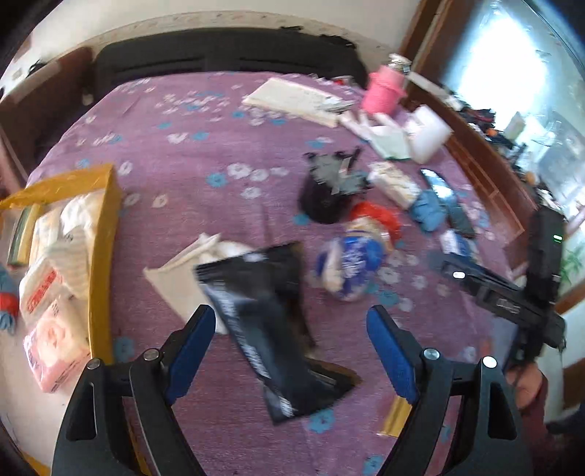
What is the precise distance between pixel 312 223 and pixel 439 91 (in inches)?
51.44

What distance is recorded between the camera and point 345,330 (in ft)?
0.607

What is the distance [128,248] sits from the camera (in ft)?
0.578

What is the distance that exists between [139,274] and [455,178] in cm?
56.6

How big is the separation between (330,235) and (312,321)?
96mm

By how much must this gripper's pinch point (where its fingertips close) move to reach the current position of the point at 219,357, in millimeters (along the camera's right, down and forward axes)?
(-55, 50, 20)

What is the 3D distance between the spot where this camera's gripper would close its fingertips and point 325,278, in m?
0.065

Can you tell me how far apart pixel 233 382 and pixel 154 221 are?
0.168 metres

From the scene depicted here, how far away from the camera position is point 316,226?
24.1cm

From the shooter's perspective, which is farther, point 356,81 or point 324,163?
point 356,81

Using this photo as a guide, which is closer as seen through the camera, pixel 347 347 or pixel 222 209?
pixel 347 347

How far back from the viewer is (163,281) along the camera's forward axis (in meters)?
0.164

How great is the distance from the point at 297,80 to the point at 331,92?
95 mm

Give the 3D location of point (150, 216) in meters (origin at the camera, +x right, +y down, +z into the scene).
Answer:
(-0.146, -0.031, 0.200)

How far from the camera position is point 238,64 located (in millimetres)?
966

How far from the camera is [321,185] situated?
20.6 centimetres

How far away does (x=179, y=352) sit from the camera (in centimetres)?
7.2

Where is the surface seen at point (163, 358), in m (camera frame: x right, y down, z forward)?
(-0.047, 0.042, 0.066)

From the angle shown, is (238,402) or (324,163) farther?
(324,163)

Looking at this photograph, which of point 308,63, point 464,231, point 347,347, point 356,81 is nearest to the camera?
point 347,347

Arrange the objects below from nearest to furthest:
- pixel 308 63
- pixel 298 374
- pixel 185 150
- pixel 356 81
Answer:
1. pixel 298 374
2. pixel 185 150
3. pixel 308 63
4. pixel 356 81

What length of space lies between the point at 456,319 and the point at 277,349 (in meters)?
0.238

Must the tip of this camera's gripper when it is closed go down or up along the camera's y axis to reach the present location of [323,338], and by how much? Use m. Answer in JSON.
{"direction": "down", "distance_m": 0.042}

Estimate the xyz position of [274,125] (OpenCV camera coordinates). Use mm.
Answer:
(-28, -201, 337)

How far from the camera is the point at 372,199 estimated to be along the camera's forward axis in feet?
0.946

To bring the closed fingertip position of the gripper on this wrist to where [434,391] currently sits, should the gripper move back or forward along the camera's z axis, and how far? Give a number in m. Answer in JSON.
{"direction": "back", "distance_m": 0.082}

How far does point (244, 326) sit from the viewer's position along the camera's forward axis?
5.03 inches
